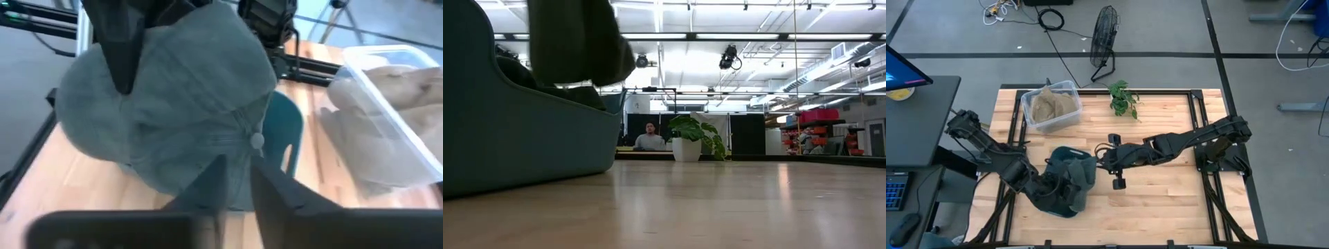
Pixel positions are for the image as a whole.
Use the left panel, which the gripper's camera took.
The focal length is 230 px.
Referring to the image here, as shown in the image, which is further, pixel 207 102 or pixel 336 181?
pixel 336 181

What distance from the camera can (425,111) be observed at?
13.22 inches

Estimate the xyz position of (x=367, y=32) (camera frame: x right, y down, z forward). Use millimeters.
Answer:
(1701, -1080, 2548)

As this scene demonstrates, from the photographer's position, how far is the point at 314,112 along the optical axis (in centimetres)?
50.2

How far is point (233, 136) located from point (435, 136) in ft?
1.330

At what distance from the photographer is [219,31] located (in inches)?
4.24

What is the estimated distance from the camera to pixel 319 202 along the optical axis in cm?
6.2

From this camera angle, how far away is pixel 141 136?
0.412 feet

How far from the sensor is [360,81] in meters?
0.366

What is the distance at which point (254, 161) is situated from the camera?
9.7cm

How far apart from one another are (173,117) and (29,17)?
0.616 m

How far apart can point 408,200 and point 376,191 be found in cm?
8.5

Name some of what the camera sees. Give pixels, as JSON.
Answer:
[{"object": "top button", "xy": [258, 140]}]

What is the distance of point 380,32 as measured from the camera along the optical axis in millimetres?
2603

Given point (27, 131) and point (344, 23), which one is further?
point (344, 23)

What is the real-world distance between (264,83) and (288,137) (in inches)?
10.05

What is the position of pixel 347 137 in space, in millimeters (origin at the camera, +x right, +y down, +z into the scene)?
(244, 23, 424)

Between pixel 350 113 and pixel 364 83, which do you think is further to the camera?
pixel 350 113
